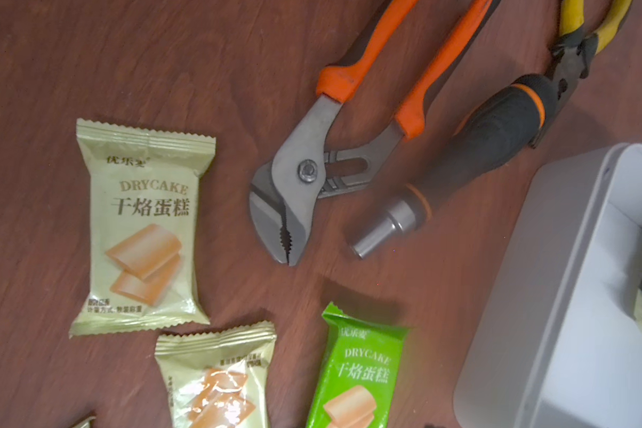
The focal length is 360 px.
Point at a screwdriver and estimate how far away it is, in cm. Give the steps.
Position in the image: (506, 121)
Endpoints: (354, 251), (552, 83)
Apparent span = sqrt((552 - 354)^2 + (251 - 83)^2) = 260 px
Actual span ≈ 15.2 cm
Depth = focal length * actual span / apparent span = 360 * 15.2 / 260 = 21.0 cm
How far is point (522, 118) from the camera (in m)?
0.205
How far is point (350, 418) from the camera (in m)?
0.186
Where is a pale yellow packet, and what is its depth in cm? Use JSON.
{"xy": [146, 166], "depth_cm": 15.7}
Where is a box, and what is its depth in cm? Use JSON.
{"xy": [619, 421], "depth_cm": 26.7}
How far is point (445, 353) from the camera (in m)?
0.223
